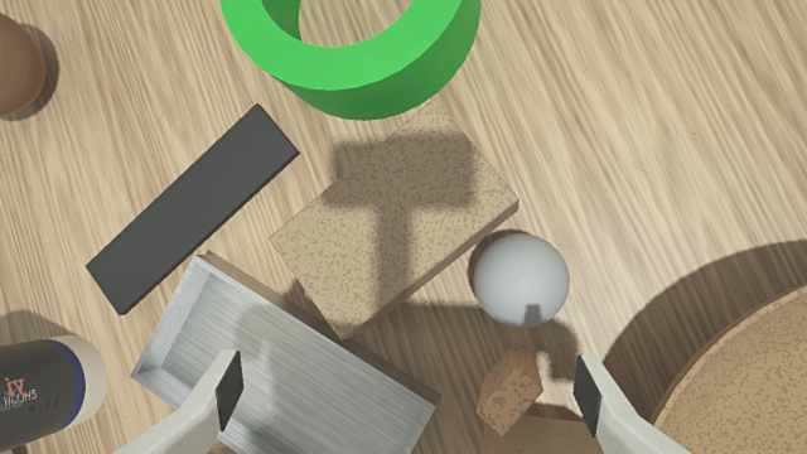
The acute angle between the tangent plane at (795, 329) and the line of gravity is 46 degrees.
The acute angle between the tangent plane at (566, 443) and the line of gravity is 0 degrees.
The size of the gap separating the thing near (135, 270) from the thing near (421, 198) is 3.8 centimeters.
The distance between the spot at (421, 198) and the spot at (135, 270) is 16.8 centimeters.
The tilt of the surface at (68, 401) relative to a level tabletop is 90 degrees.
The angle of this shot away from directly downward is 12 degrees.
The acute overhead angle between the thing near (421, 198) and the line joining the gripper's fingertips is 39 degrees.
